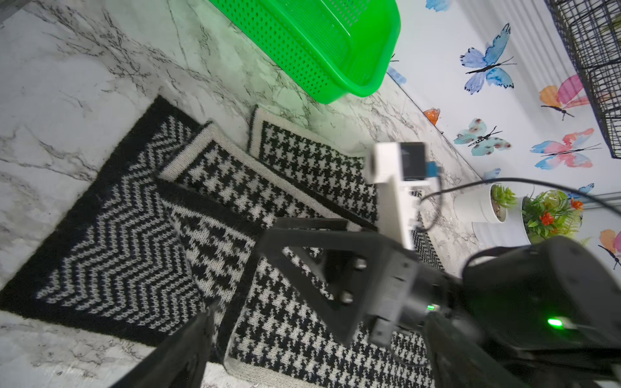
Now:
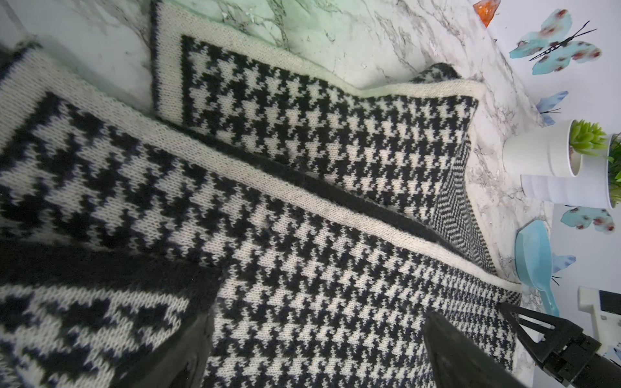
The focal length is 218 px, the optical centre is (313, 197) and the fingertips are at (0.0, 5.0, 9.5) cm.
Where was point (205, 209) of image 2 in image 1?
[266, 199]
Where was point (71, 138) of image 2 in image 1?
[216, 159]
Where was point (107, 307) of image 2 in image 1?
[224, 232]
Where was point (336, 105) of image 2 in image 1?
[335, 159]
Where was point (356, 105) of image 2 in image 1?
[346, 160]
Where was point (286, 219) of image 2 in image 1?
[305, 213]
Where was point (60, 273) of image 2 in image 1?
[212, 212]
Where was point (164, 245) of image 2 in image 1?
[246, 213]
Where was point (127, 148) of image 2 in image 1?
[237, 166]
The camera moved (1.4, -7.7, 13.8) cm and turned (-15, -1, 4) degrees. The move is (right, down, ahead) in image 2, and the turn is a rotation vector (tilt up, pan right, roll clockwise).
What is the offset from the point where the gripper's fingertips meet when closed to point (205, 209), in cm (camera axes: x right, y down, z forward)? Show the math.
In image 1: (266, 199)
Lens distortion: small
With the camera's turn undone = (266, 199) rotated by (15, 1, -4) degrees = (267, 144)
Parallax in y = 144 - 209 = -65 px
Pixels from centre = 144 - 197 = -53 px
Depth = (focal length * move down - pixels from centre * move ahead) / parallax = (218 * (-7.7) - (-53) * 13.8) / (-65) = (-1678.6 - (-731.4)) / (-65) = -947.2 / (-65) = 14.6 cm
Right of the camera = (x - centre x) * depth / focal length = (205 - 313) * 14.6 / 218 = -7.2 cm
Down from the camera = (y - centre y) * depth / focal length = (209 - 197) * 14.6 / 218 = 0.8 cm
Offset = (right, down, depth) - fingertips = (-7.2, 0.8, 14.6) - (0.0, 5.0, 9.5) = (-7.2, -4.2, 5.1) cm
Between the fingers? no
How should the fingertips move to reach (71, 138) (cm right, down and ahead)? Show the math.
In image 1: (216, 159)
Lens distortion: small
With the camera's turn undone = (216, 159) rotated by (15, 1, -4) degrees = (208, 104)
Parallax in x = 208 - 71 = 137 px
Pixels from centre = 208 - 313 = -105 px
Depth = (focal length * move right - pixels from centre * move ahead) / parallax = (218 * 1.4 - (-105) * 13.8) / 137 = (305.2 - (-1449)) / 137 = 1754.2 / 137 = 12.8 cm
Right of the camera ≈ -14.2 cm
Down from the camera ≈ -3.3 cm
Offset = (right, down, depth) - fingertips = (-14.2, -3.3, 12.8) - (0.0, 5.0, 9.5) = (-14.2, -8.3, 3.3) cm
Between the fingers? no
